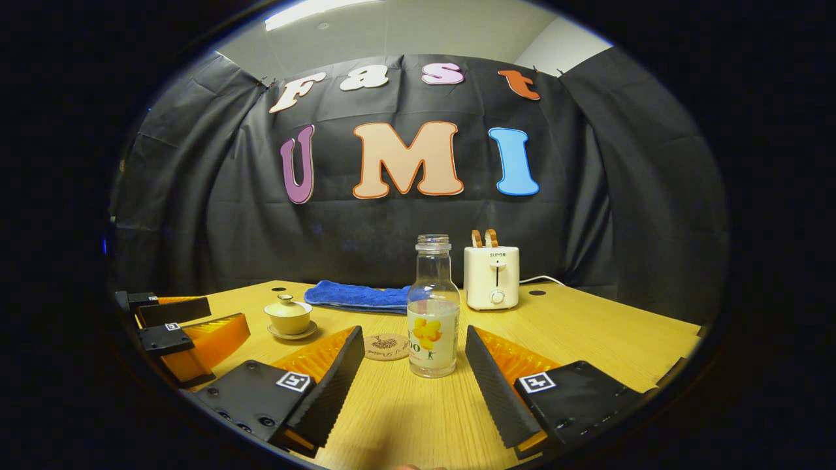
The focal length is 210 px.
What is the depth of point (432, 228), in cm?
65.4
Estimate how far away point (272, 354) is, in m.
0.217
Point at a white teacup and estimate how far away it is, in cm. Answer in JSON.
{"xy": [289, 314], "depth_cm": 27.3}
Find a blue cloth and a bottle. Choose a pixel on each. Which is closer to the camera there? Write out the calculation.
Blue cloth: pixel (337, 296), depth ≈ 47.4 cm
Bottle: pixel (434, 291), depth ≈ 20.9 cm
Depths: 20.9 < 47.4
Answer: bottle
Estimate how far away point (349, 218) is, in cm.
67.3
